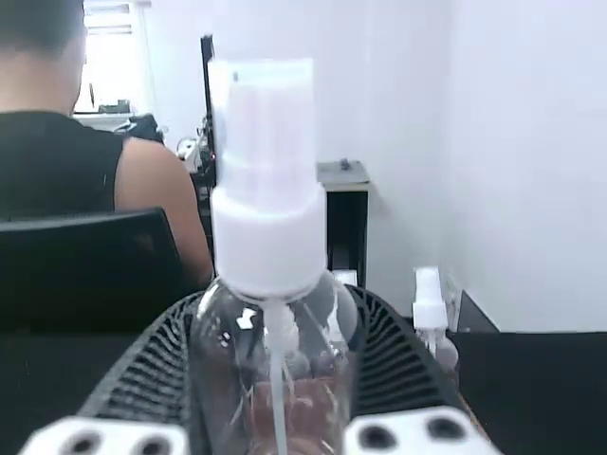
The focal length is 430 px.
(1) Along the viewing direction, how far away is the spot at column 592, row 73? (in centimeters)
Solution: 109.1cm
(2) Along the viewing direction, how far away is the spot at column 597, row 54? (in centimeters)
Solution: 107.5cm
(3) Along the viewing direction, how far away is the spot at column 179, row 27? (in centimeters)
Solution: 228.4cm
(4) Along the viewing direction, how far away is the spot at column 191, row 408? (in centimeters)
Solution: 8.6cm
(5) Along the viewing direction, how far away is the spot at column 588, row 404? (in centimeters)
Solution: 38.7cm
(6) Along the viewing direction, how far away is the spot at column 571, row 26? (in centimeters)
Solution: 117.5cm
